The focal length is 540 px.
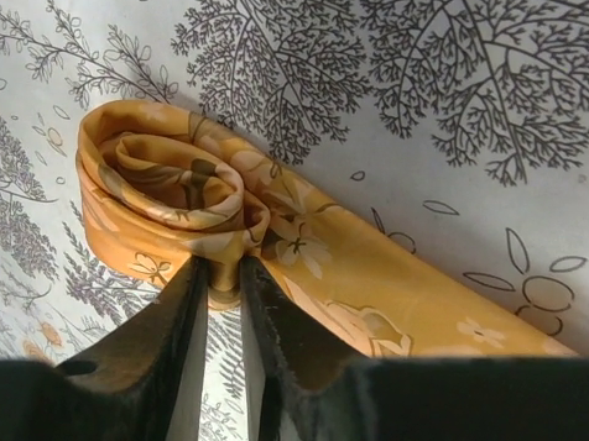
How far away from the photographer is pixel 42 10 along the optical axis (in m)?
0.154

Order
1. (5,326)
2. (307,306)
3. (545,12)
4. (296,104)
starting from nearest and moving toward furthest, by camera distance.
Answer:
(545,12) < (296,104) < (307,306) < (5,326)

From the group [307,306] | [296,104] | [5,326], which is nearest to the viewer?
[296,104]

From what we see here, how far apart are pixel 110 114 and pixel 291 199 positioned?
5.5 centimetres

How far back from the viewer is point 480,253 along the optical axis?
4.81 inches

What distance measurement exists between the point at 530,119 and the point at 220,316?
126 millimetres

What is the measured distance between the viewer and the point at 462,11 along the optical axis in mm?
97

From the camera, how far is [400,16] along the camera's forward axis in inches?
4.04

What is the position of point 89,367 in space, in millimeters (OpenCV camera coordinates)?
(-29, 21, 72)

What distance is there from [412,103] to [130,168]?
0.070 m

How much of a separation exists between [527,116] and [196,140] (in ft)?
0.259

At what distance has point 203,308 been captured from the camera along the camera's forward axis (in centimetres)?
12.3

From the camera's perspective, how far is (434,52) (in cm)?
10.3

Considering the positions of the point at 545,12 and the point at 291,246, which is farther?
the point at 291,246

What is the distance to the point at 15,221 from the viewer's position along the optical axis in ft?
0.811

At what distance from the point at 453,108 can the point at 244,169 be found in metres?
0.054

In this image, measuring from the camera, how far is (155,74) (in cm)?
14.4

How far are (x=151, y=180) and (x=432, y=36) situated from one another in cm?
7.3

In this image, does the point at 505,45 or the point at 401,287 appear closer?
the point at 505,45

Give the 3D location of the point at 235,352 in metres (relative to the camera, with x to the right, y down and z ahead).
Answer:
(-0.022, 0.049, 0.199)

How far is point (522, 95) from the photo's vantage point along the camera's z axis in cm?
10.0

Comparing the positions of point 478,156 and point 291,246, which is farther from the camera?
point 291,246

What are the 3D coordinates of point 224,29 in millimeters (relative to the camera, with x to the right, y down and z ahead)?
(-17, -45, 124)
